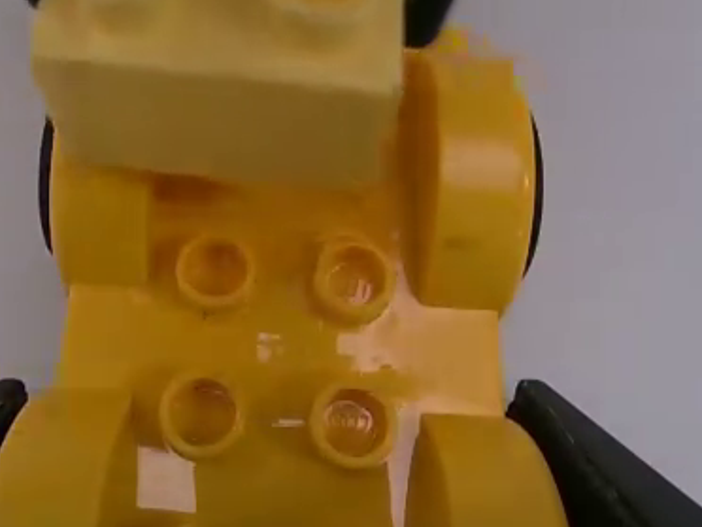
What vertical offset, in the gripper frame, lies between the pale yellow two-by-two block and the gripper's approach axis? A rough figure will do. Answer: 6 centimeters up
